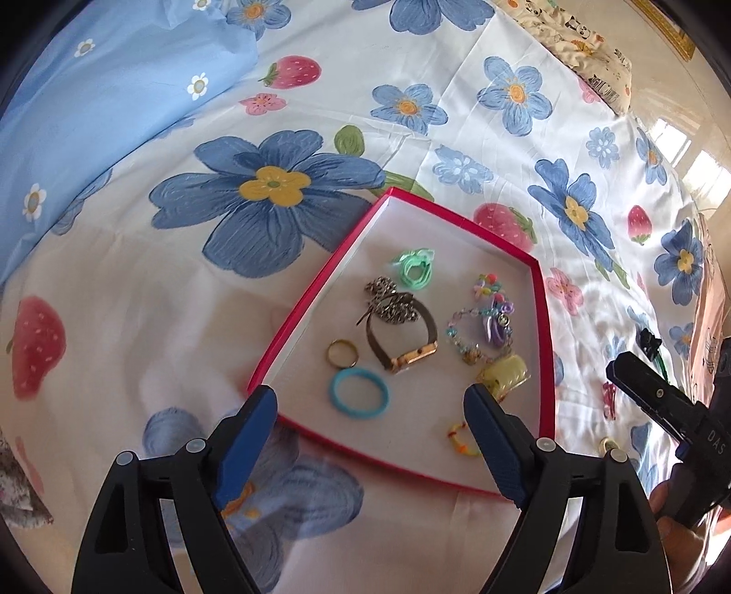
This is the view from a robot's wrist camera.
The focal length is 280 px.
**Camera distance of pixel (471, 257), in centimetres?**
31.5 centimetres

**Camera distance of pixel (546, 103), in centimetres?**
37.6 centimetres

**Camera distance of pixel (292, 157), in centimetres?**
32.1 centimetres

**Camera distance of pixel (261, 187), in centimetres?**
28.1 centimetres

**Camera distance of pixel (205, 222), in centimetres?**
23.5 centimetres

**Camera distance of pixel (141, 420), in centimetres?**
12.8 centimetres

